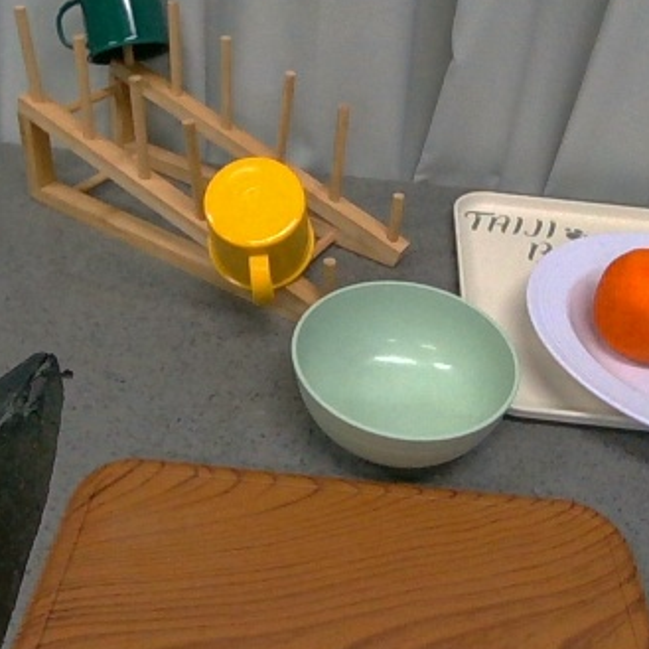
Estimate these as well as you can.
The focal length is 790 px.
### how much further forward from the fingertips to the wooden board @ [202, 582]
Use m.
0.173 meters

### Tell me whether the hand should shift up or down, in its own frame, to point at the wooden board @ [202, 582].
down

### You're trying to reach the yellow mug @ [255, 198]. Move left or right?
left

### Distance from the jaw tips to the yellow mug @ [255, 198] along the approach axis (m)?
0.381 meters

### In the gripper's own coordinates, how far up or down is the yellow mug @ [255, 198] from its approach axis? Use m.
down: 0.168 meters

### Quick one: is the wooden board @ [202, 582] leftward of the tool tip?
yep

